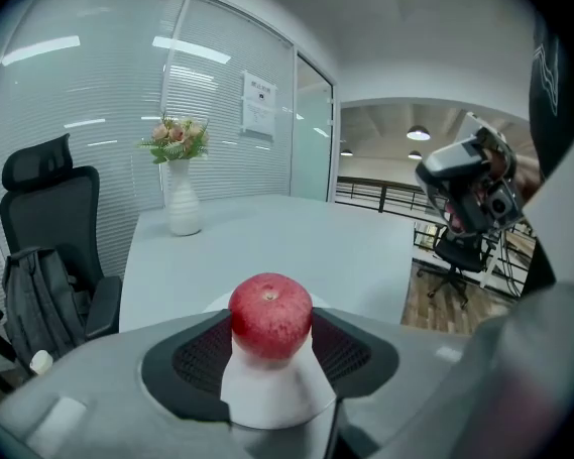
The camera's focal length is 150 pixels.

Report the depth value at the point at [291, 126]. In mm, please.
Depth: 1303 mm.

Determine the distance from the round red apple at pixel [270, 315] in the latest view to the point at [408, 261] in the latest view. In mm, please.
About 332 mm apart.

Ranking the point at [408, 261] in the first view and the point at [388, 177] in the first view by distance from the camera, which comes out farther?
The point at [388, 177] in the first view is more distant.

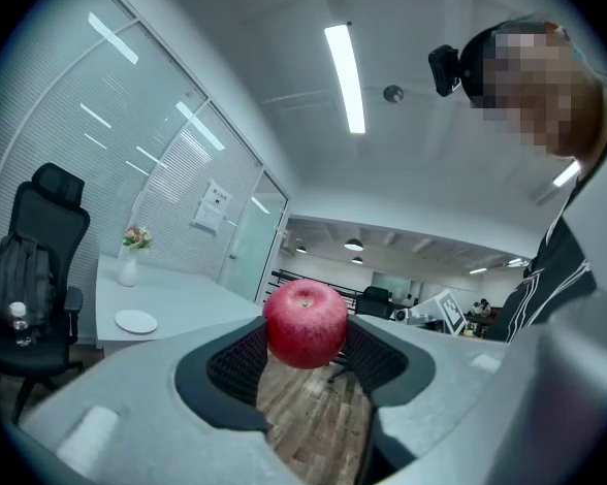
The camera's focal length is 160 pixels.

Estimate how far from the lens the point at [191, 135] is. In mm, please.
1104 mm from the camera.

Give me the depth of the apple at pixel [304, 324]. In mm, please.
The apple at pixel [304, 324] sits about 90 mm away.

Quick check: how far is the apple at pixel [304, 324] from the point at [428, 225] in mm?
Somewhere around 2643 mm.

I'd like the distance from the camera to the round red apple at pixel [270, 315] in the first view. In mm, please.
It's 89 mm away.

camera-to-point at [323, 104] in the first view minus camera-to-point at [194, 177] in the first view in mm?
858 mm more distance.

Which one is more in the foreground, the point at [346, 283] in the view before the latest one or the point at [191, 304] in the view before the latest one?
The point at [191, 304] in the view before the latest one is nearer the lens.

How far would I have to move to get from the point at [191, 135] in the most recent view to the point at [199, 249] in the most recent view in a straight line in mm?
1118 mm or so.

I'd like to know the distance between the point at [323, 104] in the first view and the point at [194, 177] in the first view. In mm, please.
Roughly 1888 mm in a straight line.

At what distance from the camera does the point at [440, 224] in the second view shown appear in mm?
Looks like 1864 mm.

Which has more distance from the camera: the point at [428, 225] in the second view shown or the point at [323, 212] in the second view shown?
The point at [323, 212] in the second view shown is deeper.

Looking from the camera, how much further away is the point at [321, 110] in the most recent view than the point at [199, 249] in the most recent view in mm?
Around 536 mm deeper.

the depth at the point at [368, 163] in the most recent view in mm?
About 2690 mm from the camera.

